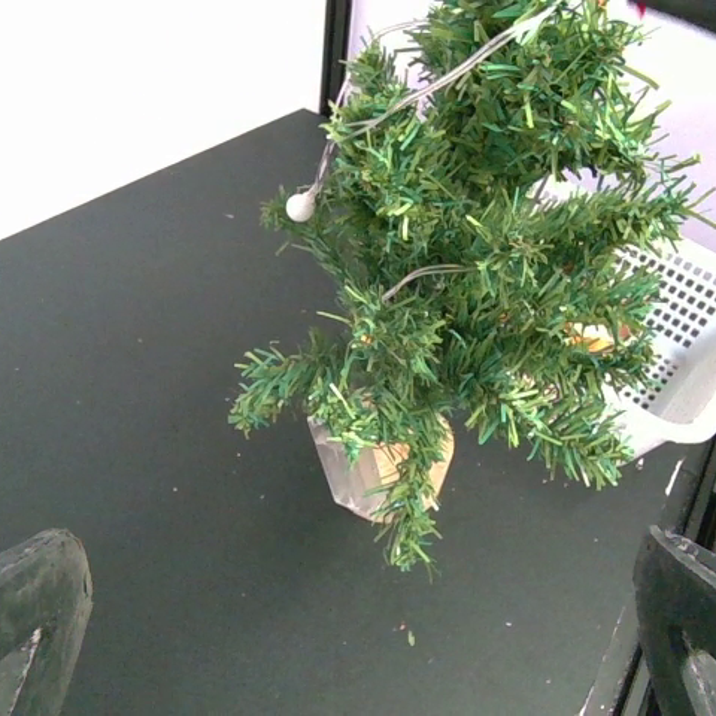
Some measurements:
<question>Current distance from fingertips to the tree seen at (x=454, y=187)? Reply in plain English.</question>
<answer>Roughly 0.218 metres.</answer>
<question>Are the gripper fingertips closer than 0.1 metres to the white bead seen at (x=302, y=208)?</question>
<answer>no</answer>
